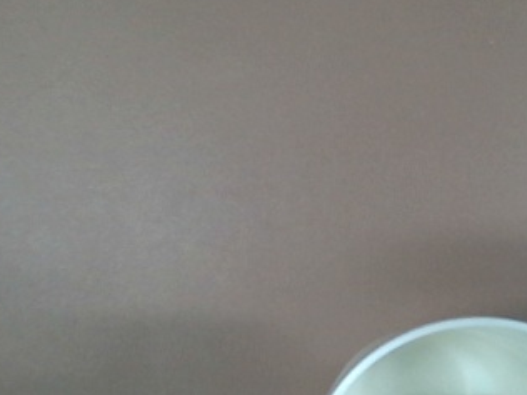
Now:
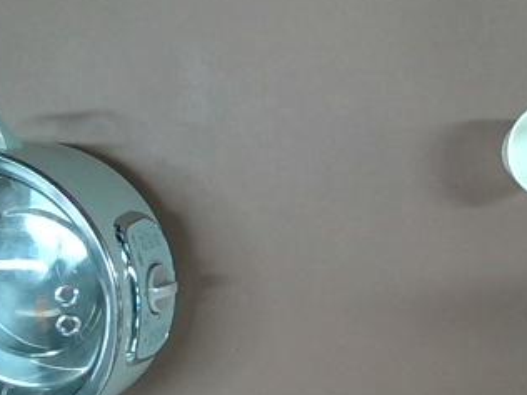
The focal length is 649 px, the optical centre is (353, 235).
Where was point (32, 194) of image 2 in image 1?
out of view
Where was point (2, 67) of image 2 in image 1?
out of view
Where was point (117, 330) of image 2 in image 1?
out of view
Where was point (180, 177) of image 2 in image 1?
out of view
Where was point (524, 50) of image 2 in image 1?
[374, 173]
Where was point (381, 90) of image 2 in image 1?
[121, 231]
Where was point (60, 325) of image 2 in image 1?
out of view
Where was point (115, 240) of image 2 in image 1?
out of view
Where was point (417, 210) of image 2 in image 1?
out of view
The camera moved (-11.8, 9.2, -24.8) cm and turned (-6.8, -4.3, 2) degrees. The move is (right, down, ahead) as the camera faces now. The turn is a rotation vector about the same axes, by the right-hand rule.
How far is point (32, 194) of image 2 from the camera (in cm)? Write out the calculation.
In image 1: out of view, so can't triangulate
Depth by eye: about 49.3 cm
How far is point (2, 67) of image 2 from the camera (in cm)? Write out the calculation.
In image 1: out of view, so can't triangulate
Depth by eye: about 59.2 cm
